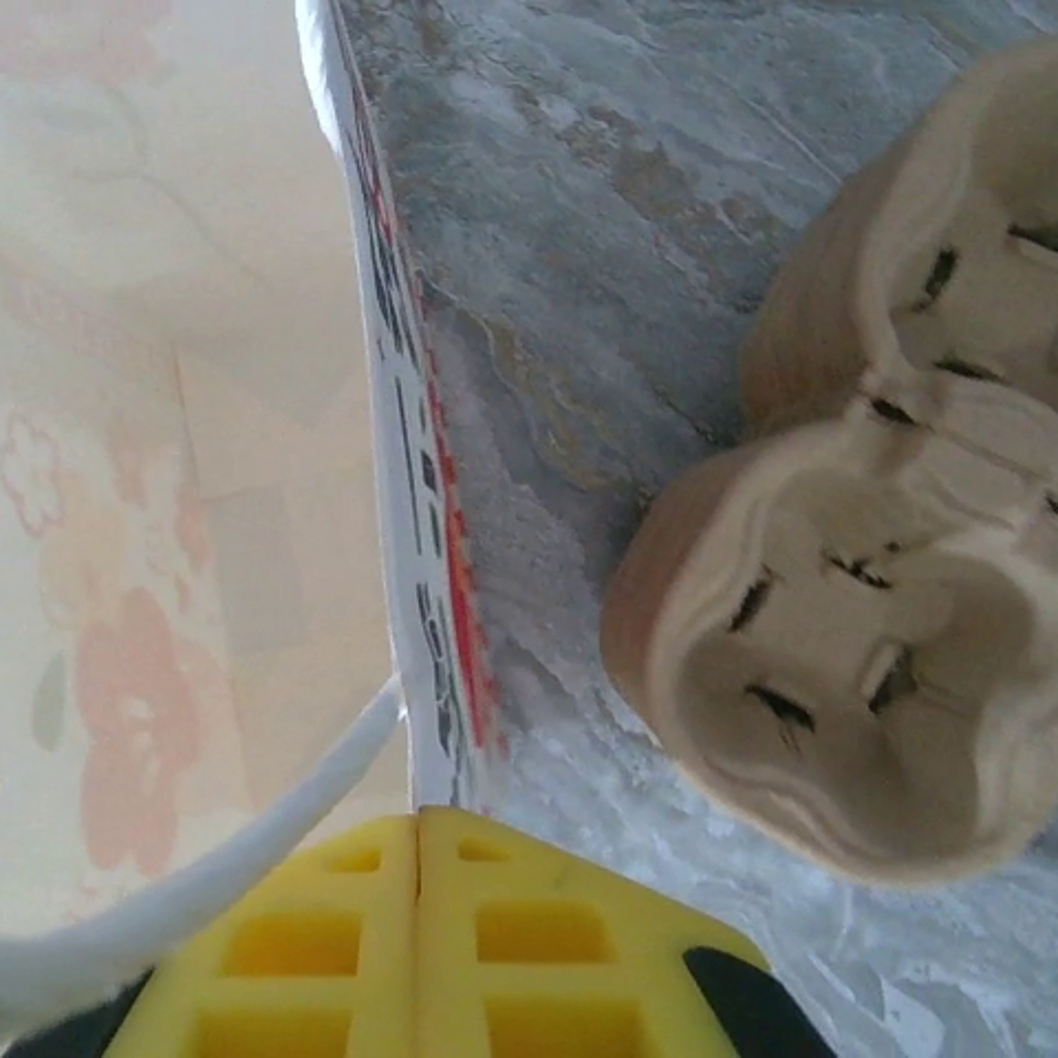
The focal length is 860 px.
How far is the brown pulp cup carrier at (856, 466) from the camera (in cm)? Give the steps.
Physical size ≈ 19.6 cm
Edge pixels: (856, 175), (856, 876)
Size in pixels = 876 − 175 = 701 px
Distance from the camera = focal length × physical size ÷ size in pixels = 860 × 19.6 ÷ 701 = 24.0 cm
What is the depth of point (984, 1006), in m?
0.34
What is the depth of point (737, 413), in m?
0.36
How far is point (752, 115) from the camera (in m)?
0.36
